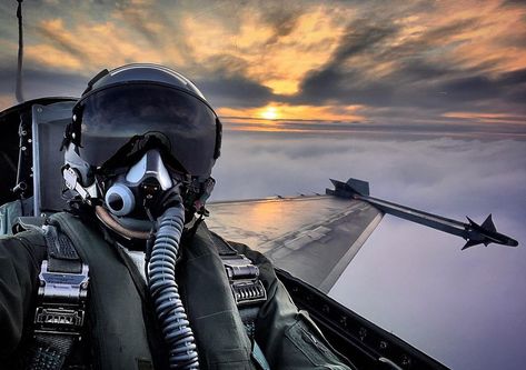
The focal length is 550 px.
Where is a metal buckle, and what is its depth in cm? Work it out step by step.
Pixel: (61, 301)
Opposite edges: (55, 332), (67, 273)
Size in the image = sqrt((67 - 55)**2 + (332 - 273)**2) = 60 px
True size ~ 8.7 cm
Depth = focal length * true size / size in the image = 550 * 8.7 / 60 = 79.8 cm
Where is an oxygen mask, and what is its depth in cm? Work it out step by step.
Pixel: (139, 187)
Opposite edges: (111, 212), (164, 165)
Size in the image = sqrt((164 - 111)**2 + (212 - 165)**2) = 71 px
True size ~ 11.9 cm
Depth = focal length * true size / size in the image = 550 * 11.9 / 71 = 92.2 cm
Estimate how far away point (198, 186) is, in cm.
104.7
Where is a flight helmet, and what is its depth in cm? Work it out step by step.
Pixel: (141, 132)
Opposite edges: (63, 141), (220, 126)
Size in the image = sqrt((220 - 63)**2 + (141 - 126)**2) = 158 px
True size ~ 28.2 cm
Depth = focal length * true size / size in the image = 550 * 28.2 / 158 = 98.2 cm
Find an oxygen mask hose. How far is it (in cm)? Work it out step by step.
Pixel: (170, 290)
Opposite edges: (164, 212), (179, 368)
Size in the image = sqrt((179 - 164)**2 + (368 - 212)**2) = 157 px
True size ~ 24.0 cm
Depth = focal length * true size / size in the image = 550 * 24.0 / 157 = 84.1 cm
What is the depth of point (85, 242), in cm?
87.4
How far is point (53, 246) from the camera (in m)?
0.85
